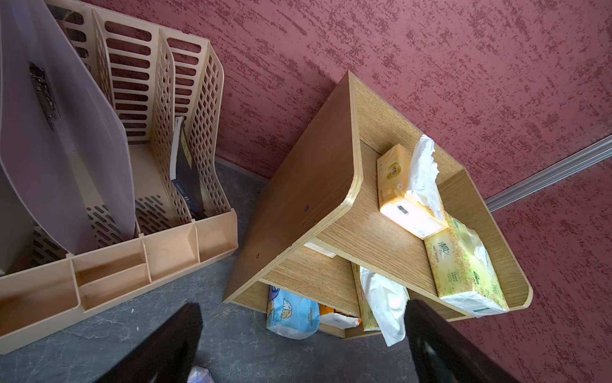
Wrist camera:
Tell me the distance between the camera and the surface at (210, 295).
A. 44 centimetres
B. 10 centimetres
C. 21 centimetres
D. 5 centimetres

A

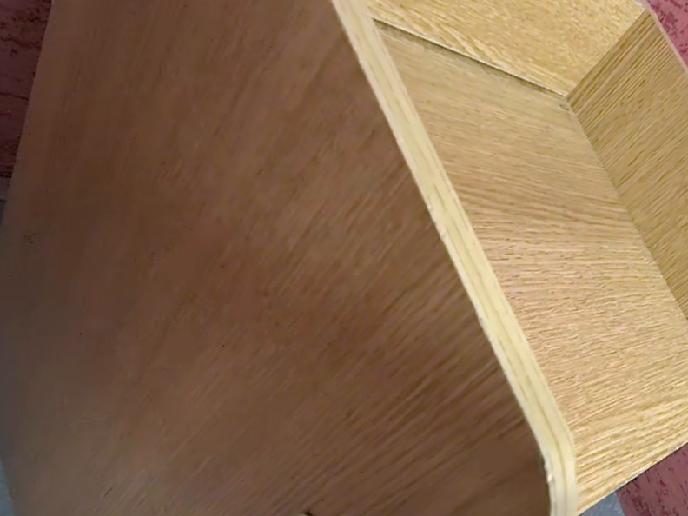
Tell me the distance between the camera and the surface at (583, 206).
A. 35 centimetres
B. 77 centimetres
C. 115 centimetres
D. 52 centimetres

A

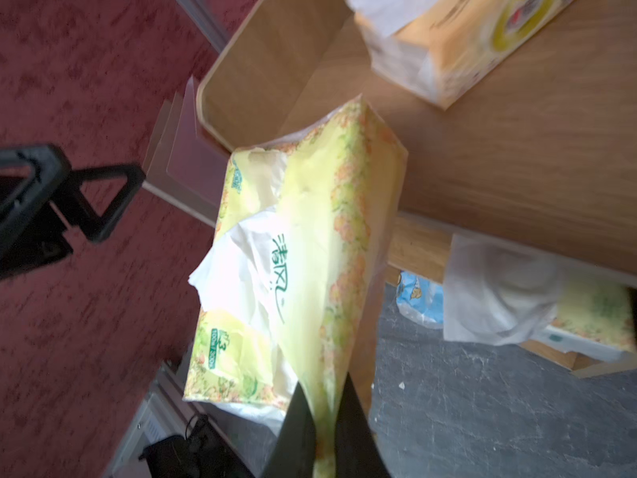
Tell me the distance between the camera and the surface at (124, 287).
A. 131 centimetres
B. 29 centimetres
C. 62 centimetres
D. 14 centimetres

C

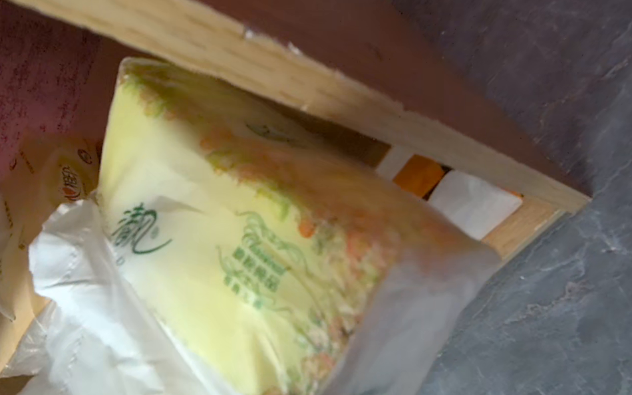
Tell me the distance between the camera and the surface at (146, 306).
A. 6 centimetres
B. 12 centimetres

B

